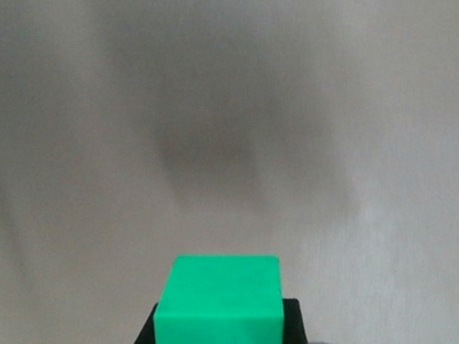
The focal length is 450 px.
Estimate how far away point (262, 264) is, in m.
0.15
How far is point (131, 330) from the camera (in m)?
0.27
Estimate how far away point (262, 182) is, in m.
0.26
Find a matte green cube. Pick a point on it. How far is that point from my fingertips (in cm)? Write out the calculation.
Where the fingertips would meet: at (226, 323), depth ≈ 16.4 cm
Matte green cube: at (218, 320), depth ≈ 11.9 cm
Forward = object depth - fingertip depth = 11.9 - 16.4 = -4.5 cm
Right of the fingertips ≈ 0.1 cm
Down from the fingertips ≈ -1.7 cm
Total distance = √(forward² + right² + down²) = √((-4.5)² + 0.1² + (-1.7)²) = 4.8 cm
